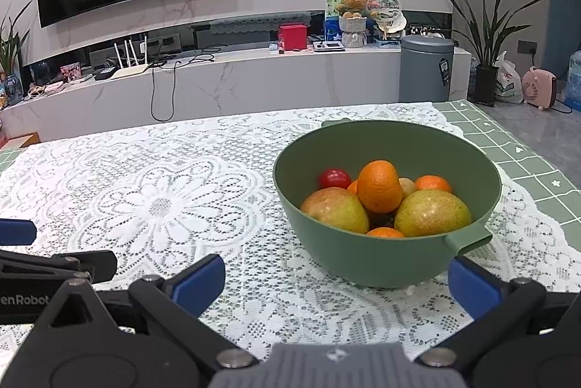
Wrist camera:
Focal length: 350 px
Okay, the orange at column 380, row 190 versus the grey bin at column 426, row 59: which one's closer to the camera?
orange
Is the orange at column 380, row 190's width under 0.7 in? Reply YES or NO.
NO
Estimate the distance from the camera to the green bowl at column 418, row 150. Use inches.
14.8
